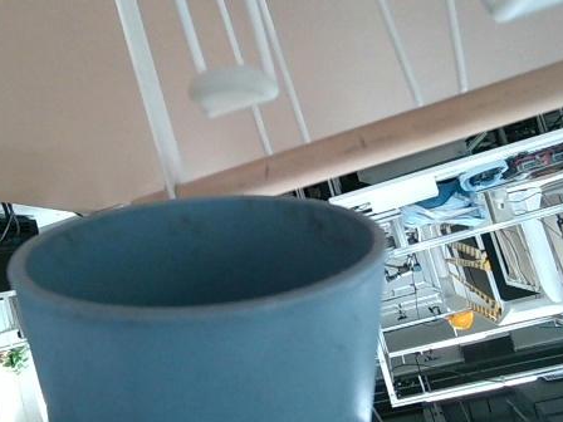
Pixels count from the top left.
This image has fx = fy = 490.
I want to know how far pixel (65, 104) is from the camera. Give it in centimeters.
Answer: 45 cm
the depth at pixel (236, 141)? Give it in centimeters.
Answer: 71 cm
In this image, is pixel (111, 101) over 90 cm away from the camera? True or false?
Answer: false
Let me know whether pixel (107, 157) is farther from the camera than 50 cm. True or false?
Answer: true
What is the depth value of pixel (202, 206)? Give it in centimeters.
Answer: 14 cm
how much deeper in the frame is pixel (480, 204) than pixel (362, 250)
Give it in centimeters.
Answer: 209 cm
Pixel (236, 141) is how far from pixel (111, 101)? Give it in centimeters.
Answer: 26 cm
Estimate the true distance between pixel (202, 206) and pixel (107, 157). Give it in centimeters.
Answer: 52 cm
